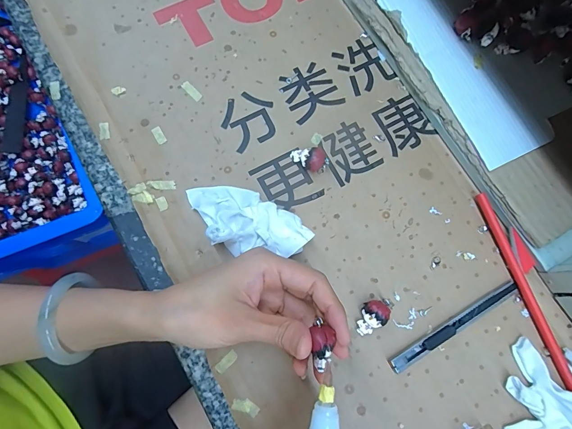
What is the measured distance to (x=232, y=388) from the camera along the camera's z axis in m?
0.26

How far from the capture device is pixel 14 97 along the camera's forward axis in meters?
0.55

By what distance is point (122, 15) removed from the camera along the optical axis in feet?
1.05

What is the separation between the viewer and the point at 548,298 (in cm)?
28.9

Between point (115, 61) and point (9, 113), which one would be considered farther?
point (9, 113)

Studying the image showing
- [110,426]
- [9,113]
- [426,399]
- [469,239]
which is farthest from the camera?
[9,113]

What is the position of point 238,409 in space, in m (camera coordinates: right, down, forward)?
(-0.035, 0.145, 0.257)

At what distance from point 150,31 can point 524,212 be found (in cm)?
36.6

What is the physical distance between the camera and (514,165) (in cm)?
29.4

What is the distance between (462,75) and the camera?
1.007 ft

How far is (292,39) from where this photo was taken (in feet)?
1.07

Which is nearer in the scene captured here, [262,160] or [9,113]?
[262,160]

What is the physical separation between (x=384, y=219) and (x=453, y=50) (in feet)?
0.55

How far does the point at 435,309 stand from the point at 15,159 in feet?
2.01

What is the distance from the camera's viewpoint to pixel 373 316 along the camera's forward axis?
261 mm

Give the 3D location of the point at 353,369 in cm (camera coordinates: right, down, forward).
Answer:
(5.2, 11.9, 26.6)

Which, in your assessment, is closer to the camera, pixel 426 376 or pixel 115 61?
pixel 426 376

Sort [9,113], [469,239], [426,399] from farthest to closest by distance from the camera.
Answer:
[9,113]
[469,239]
[426,399]

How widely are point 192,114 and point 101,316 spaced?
0.18m

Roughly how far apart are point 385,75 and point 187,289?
26.0cm

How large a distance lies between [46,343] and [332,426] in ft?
0.71

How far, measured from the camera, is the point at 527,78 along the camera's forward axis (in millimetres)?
310

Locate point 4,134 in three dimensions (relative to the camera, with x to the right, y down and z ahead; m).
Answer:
(-0.443, -0.125, 0.543)
